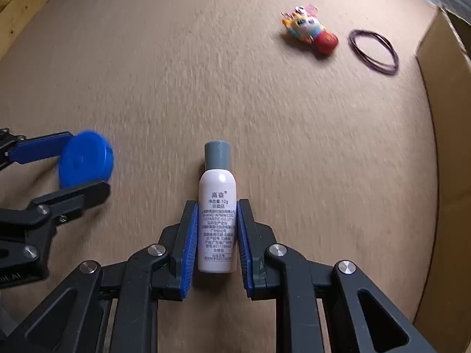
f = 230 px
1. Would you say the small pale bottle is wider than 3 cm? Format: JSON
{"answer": false}
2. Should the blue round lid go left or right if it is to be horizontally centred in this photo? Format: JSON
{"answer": "right"}
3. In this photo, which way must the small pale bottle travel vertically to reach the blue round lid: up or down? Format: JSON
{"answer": "up"}
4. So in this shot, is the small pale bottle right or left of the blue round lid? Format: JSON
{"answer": "right"}
